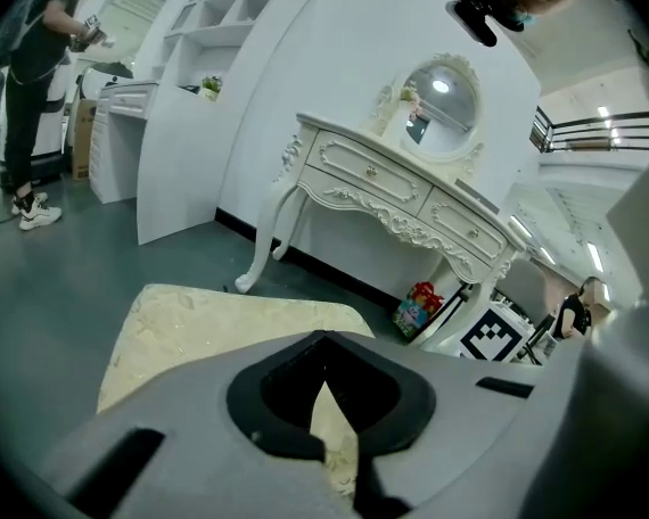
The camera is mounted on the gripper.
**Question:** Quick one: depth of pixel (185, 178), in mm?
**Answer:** roughly 704 mm

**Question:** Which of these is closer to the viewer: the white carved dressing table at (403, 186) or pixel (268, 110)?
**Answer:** the white carved dressing table at (403, 186)

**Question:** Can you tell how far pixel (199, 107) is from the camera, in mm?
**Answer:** roughly 524 mm

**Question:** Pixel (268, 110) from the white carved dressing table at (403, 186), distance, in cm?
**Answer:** roughly 93 cm

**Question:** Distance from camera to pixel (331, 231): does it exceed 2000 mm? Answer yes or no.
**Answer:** no

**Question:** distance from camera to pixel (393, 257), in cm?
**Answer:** roughly 103 cm

